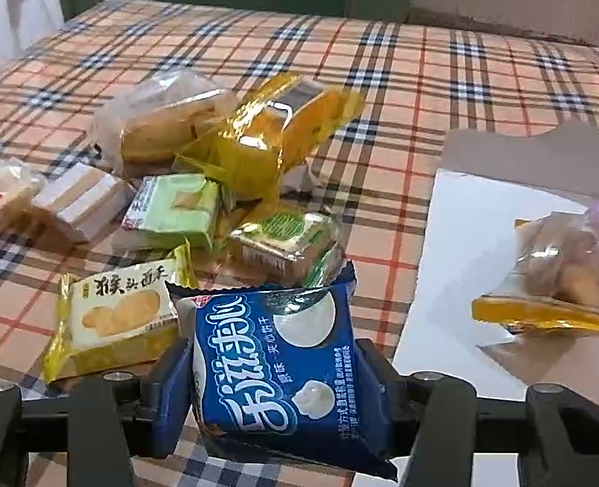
Prompt: What's nearer the camera in this picture, point (252, 217) or point (452, 33)?
Response: point (252, 217)

Prompt: does the camera sit more than 73 centimetres from point (286, 199)
Write 1 for yes and 0 for no.
Response: 0

Prompt: how far is point (286, 199) from point (452, 33) in real life
(Unit: cm) No need to be exact. Write numbers in words.
Response: thirty-six centimetres

Prompt: Camera-to-point (463, 224) range in cm? No need to be exact. Write numbers in words.
Response: thirty-three centimetres

